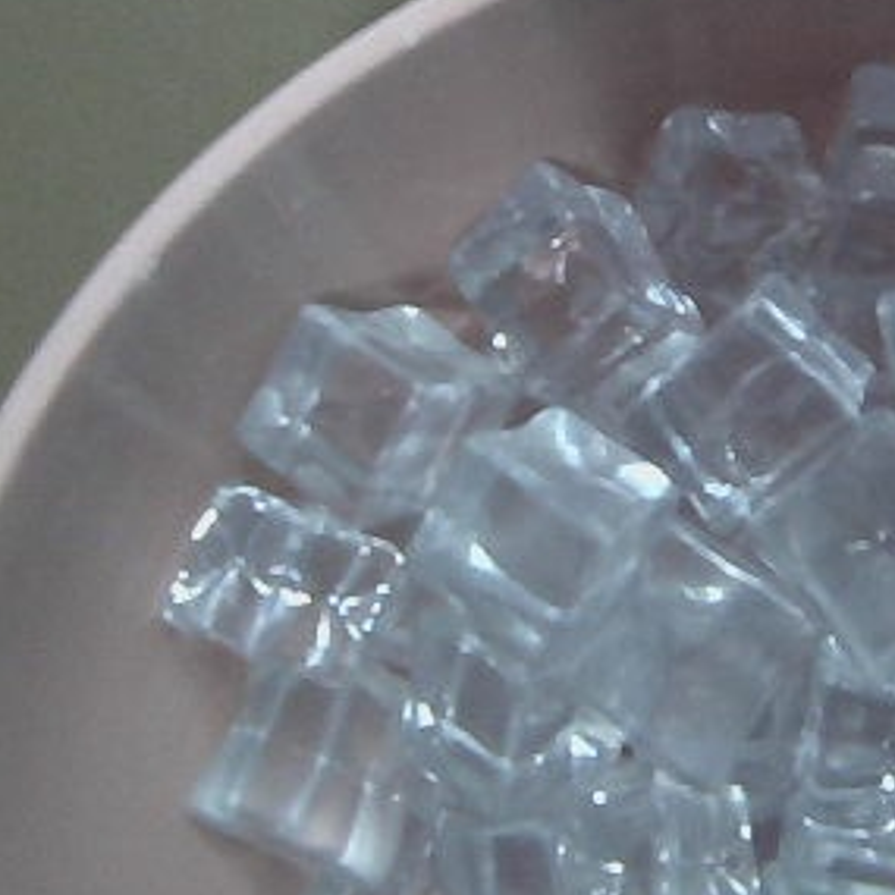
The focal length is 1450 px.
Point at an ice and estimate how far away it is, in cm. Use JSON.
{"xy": [277, 582], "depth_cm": 17.6}
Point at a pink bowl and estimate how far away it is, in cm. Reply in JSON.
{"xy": [39, 868], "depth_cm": 15.5}
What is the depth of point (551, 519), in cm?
17.7
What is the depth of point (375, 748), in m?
0.183
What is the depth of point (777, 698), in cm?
17.3
